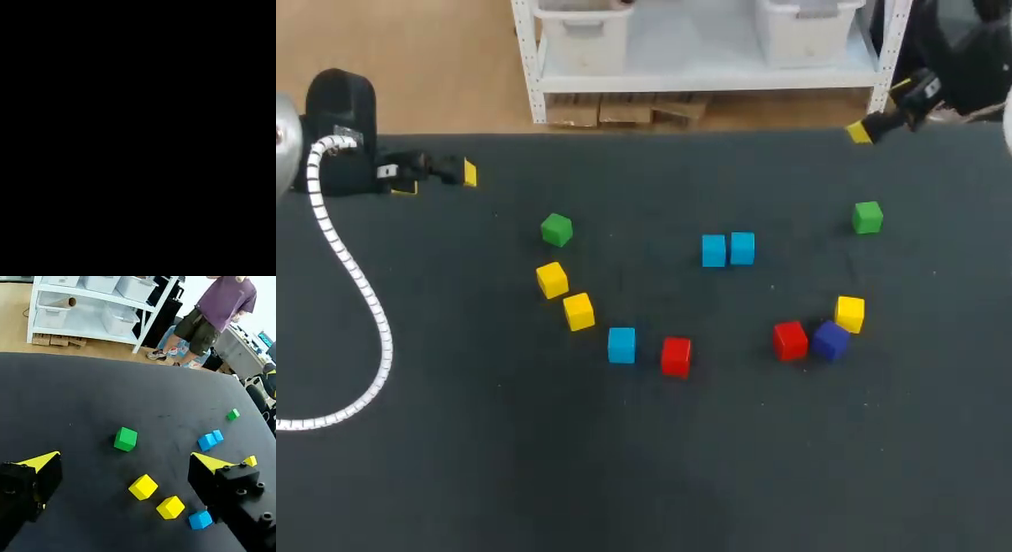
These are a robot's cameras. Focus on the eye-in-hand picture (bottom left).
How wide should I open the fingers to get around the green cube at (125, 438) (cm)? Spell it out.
Four centimetres
